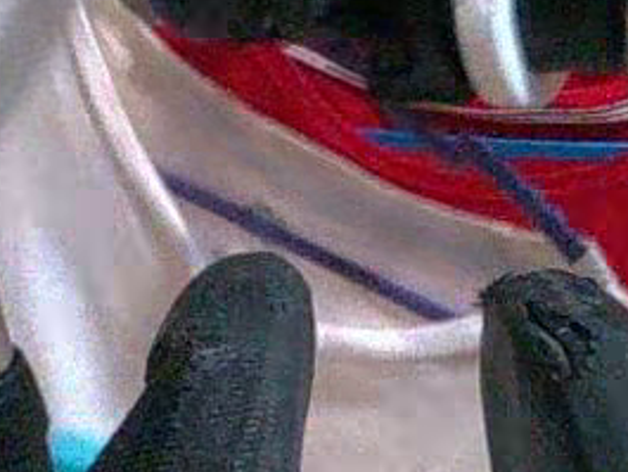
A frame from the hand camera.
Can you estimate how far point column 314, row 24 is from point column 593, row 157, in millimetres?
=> 237 mm
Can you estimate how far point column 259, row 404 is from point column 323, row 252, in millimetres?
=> 388 mm
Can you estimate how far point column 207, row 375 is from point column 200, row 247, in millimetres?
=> 383 mm
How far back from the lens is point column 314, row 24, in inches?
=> 9.1 in
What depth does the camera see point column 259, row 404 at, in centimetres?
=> 7.1 cm
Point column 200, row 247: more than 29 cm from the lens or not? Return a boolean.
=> true
